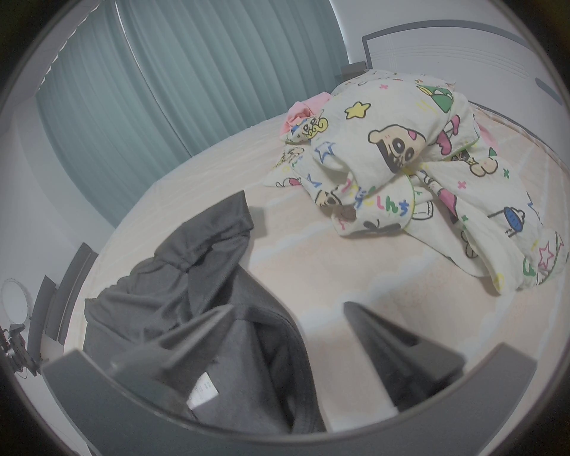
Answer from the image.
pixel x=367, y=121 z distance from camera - 94 mm
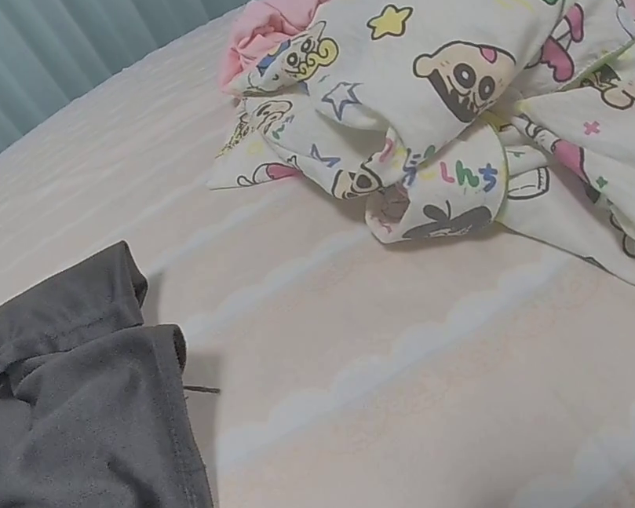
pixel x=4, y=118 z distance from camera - 1172 mm
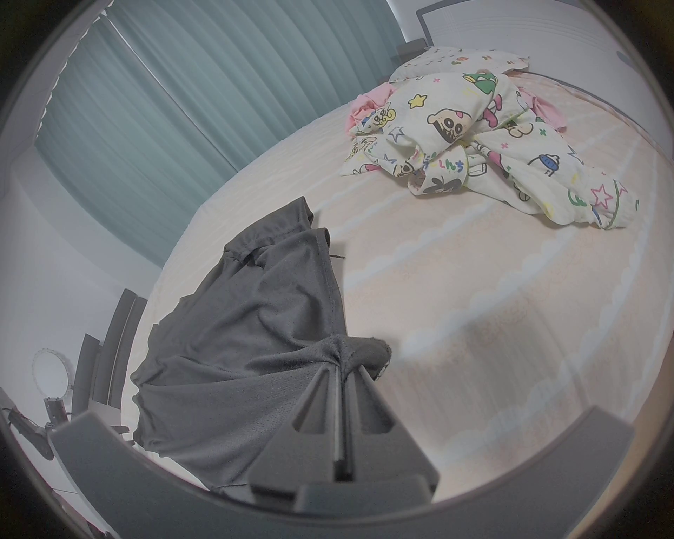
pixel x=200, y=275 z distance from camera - 364 mm
